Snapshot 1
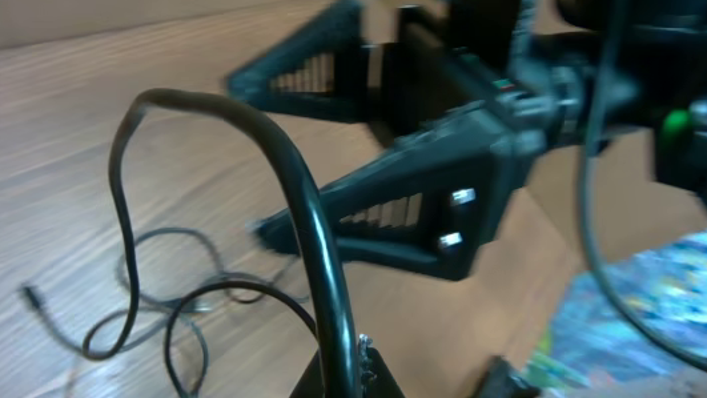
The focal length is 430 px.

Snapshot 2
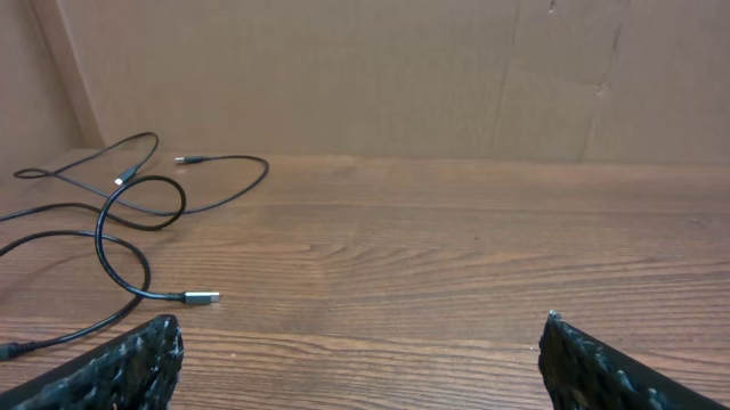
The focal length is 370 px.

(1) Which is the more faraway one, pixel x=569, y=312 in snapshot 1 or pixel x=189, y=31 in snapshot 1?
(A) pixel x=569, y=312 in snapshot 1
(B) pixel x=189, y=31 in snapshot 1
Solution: A
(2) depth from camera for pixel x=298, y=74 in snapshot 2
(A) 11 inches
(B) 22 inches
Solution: B
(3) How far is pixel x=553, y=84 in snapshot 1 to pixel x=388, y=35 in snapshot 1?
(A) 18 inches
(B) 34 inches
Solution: B
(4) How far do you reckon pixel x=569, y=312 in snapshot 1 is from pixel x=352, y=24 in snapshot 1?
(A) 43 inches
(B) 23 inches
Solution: A
